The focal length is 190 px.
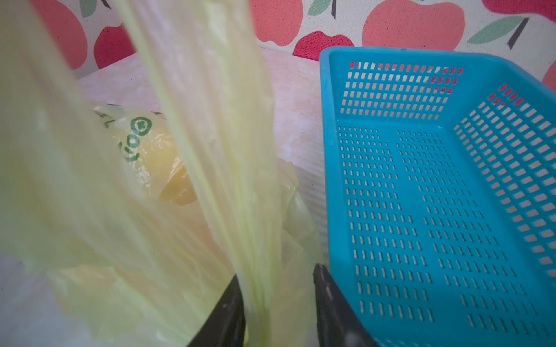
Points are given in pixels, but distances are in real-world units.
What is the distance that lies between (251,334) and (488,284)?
0.854 feet

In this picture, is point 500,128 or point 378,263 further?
point 500,128

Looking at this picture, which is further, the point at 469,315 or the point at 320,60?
the point at 320,60

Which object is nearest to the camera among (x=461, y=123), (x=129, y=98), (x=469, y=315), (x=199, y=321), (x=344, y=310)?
(x=344, y=310)

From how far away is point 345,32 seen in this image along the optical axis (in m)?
0.47

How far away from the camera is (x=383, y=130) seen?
0.34m

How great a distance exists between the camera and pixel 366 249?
21.9 centimetres

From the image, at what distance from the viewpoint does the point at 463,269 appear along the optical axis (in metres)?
0.21

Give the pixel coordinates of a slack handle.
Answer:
(229, 180)

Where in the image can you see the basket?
(391, 52)

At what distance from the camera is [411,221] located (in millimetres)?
241

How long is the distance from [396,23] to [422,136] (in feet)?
0.85

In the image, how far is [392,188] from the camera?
0.879 ft

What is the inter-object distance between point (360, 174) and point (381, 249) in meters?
0.10

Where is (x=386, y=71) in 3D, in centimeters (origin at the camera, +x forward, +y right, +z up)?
(30.1, 16.7, 13.9)

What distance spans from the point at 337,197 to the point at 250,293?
3.50 inches

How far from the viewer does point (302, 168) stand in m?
0.29

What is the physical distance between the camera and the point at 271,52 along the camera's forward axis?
21.33 inches

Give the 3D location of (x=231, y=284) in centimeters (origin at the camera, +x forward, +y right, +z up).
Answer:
(8.0, -1.9, -4.4)
